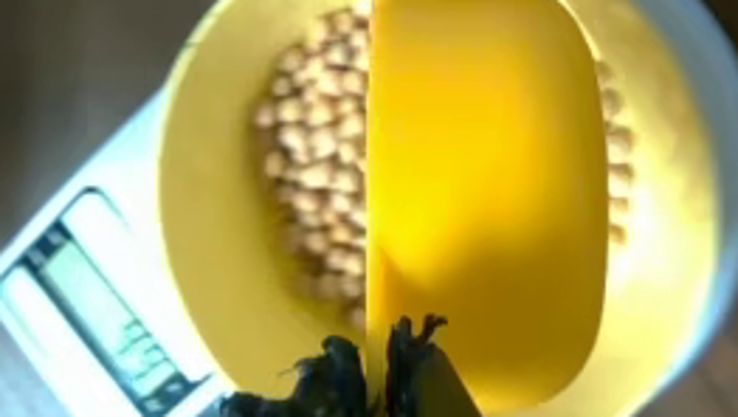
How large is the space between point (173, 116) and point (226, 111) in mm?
17

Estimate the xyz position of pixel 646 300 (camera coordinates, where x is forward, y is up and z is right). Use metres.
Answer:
(0.188, -0.018, 0.055)

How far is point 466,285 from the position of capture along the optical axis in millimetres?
114

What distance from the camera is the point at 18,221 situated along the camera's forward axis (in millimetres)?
307

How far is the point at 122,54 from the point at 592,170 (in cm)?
20.4

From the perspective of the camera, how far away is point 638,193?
7.44 inches

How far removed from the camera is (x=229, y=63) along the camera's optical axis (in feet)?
0.68

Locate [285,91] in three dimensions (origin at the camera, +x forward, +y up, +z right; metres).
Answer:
(0.224, 0.029, -0.021)

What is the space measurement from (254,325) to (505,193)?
0.12 m

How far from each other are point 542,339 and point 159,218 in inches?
4.34

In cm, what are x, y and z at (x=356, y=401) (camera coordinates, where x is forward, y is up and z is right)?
(8.9, -1.8, -0.1)

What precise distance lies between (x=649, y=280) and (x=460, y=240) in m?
0.09

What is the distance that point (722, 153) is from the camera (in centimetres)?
21.5

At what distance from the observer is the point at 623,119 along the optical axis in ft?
0.61

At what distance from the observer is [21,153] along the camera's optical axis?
30.3 centimetres

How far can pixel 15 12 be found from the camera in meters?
0.29

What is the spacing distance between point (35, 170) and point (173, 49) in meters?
0.07

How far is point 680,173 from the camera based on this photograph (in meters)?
0.18
